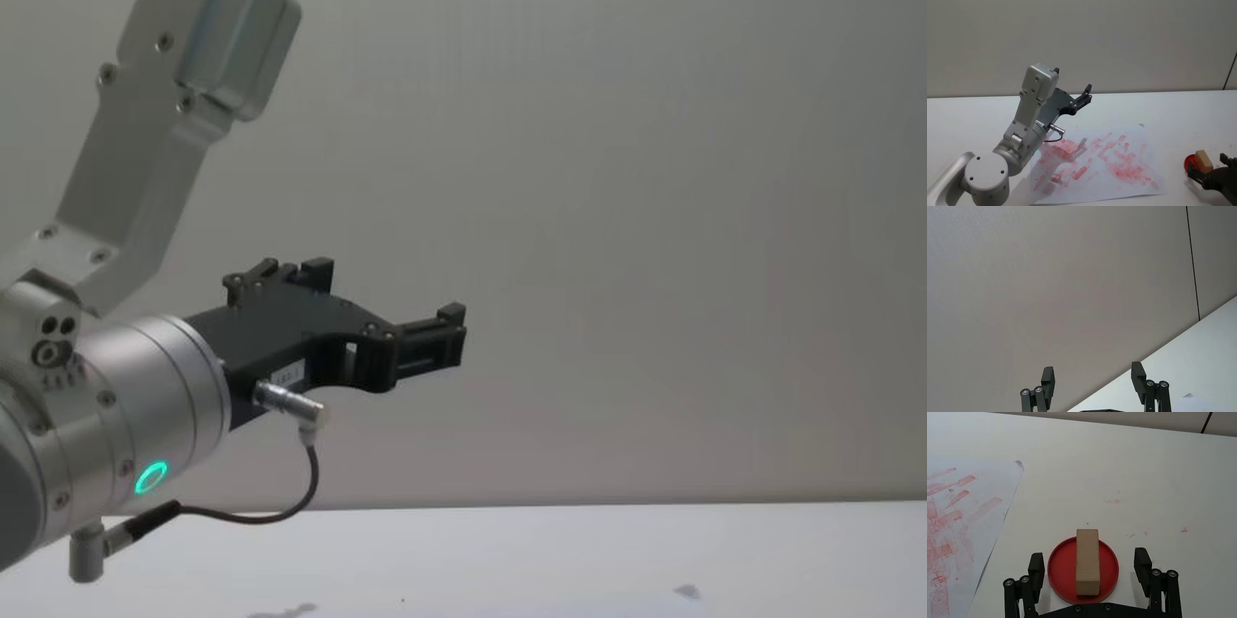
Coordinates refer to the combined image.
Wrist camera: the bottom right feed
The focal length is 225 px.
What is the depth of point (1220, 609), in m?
0.19
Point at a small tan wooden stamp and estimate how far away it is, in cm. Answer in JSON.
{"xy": [1087, 561], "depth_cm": 17.9}
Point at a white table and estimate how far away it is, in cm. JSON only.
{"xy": [1175, 477], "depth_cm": 30.6}
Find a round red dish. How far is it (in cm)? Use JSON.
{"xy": [1110, 561], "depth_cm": 21.2}
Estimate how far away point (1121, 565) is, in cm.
21.5
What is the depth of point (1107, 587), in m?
0.19
